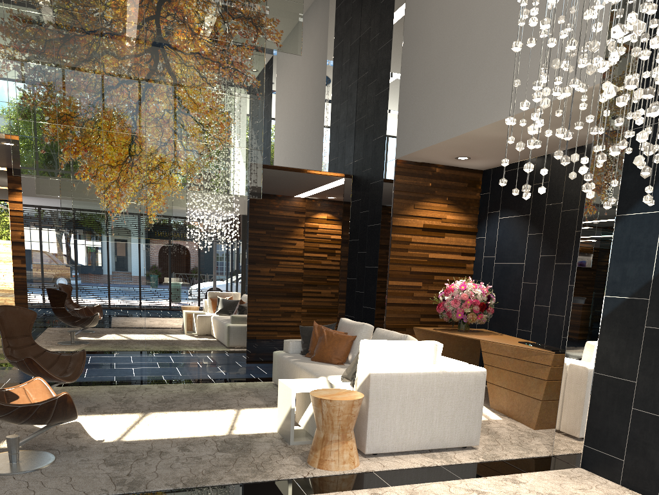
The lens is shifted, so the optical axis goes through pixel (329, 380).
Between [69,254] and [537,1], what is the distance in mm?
6157

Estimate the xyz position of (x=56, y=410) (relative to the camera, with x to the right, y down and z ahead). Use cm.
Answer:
(-177, 19, 360)

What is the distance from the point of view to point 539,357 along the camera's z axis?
5.33 m

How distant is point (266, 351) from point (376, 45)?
480cm

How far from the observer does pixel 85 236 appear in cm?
709

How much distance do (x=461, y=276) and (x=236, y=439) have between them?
14.5 ft

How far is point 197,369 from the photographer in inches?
296

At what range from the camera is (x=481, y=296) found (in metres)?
6.70

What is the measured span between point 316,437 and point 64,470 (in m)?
1.70

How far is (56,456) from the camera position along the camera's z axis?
3.93 meters

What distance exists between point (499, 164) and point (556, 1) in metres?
5.15

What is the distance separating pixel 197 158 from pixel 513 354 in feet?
13.9

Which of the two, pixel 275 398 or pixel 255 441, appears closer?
pixel 255 441

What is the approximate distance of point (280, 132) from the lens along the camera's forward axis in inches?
303

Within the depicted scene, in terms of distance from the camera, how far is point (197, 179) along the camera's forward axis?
6568mm

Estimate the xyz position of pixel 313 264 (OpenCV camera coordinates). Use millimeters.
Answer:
(-333, -2357, 11251)

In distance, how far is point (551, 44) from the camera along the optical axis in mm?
2133

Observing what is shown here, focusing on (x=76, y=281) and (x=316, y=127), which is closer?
(x=76, y=281)

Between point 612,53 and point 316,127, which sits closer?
point 612,53

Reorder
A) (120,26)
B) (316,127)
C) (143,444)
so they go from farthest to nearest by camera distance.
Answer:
1. (316,127)
2. (120,26)
3. (143,444)

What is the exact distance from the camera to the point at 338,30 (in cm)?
769

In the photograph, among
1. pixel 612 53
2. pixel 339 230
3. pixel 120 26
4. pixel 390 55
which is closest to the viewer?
pixel 612 53

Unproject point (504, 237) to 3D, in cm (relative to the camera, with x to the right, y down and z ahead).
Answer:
(220, -180, 698)
